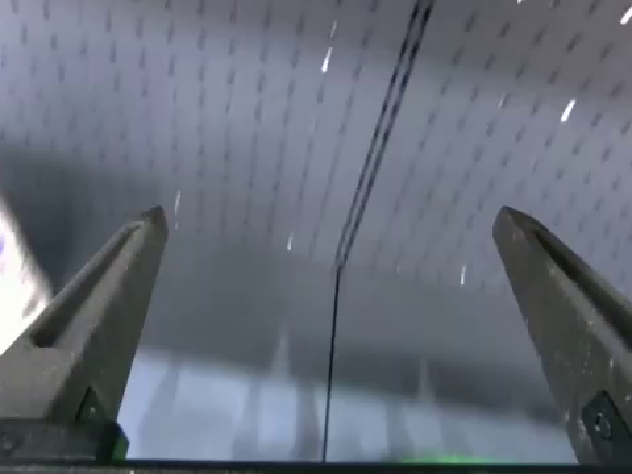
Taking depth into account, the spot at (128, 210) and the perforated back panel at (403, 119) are 29.6 cm apart.
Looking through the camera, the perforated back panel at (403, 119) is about 38.5 cm away.
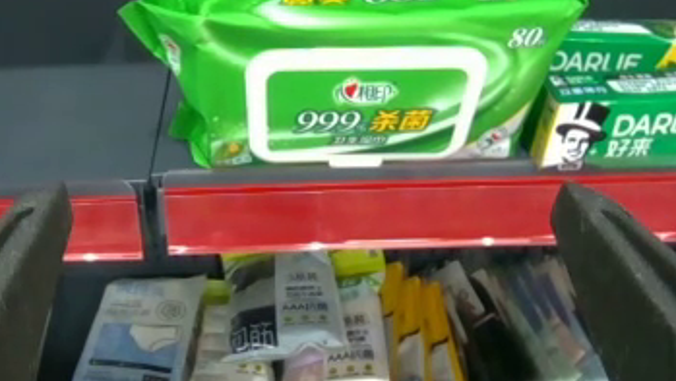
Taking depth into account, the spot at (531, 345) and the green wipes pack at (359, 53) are 61.7 cm apart.
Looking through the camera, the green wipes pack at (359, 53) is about 32.1 cm away.
